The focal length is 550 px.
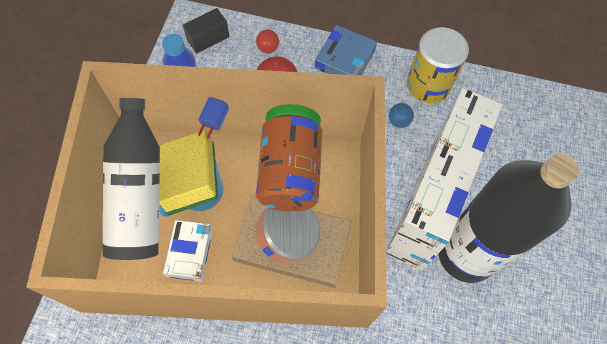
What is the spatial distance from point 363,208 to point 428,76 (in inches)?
9.23

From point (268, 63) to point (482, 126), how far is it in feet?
1.119

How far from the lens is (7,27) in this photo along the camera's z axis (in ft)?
5.963

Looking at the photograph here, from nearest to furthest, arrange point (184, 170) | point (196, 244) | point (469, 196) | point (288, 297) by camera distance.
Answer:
point (288, 297) < point (184, 170) < point (196, 244) < point (469, 196)

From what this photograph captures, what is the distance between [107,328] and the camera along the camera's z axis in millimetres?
756

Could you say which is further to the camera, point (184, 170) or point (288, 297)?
point (184, 170)

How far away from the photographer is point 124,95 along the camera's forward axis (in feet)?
2.554

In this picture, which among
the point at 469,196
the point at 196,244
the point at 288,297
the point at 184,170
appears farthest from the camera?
the point at 469,196

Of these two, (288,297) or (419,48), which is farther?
(419,48)

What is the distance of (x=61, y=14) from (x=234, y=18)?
1.143 metres

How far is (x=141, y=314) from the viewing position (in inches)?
29.56

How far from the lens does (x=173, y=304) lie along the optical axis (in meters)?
0.665

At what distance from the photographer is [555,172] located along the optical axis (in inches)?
20.41

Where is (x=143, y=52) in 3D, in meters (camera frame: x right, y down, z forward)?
(-0.521, -0.388, 1.787)

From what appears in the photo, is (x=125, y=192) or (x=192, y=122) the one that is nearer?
(x=125, y=192)

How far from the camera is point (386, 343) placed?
2.472 feet

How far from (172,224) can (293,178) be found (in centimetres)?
24.3

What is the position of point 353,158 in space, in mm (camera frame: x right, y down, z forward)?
(78, -22, 861)

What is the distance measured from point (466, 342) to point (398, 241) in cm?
17.3

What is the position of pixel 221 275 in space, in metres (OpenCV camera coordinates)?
(-0.117, 0.148, 0.784)

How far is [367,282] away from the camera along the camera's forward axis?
0.684 meters

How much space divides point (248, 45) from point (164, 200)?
0.376 meters

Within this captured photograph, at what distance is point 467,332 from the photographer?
76.1cm
